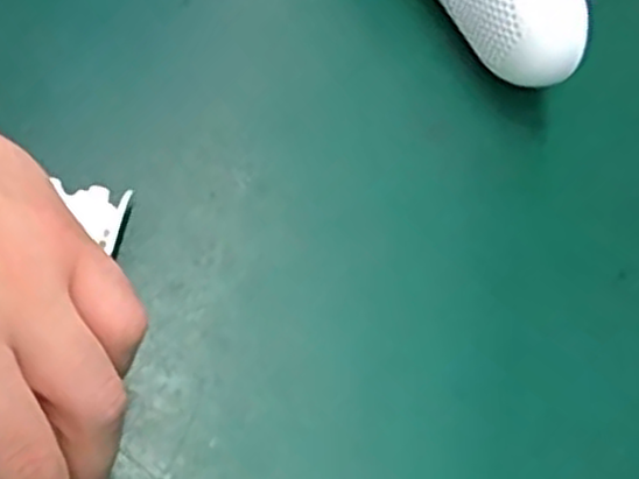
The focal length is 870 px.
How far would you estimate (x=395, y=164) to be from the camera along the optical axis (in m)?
0.35

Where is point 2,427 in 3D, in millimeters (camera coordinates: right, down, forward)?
(-76, 45, 198)

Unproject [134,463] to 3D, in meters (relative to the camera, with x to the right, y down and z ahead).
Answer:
(-0.060, 0.071, 0.273)

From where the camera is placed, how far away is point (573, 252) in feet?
1.16

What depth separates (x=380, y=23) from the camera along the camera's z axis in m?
0.38

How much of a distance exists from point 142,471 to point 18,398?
78 mm

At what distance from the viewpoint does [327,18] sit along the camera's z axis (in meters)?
0.38

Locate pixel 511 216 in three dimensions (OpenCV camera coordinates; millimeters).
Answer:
(70, -9, 356)

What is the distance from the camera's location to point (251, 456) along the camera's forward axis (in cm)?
29.3

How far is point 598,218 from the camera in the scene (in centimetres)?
36.8

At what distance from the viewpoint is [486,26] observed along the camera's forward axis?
0.35 m

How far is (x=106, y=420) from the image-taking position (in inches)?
8.58

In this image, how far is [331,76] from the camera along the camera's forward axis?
0.36 meters
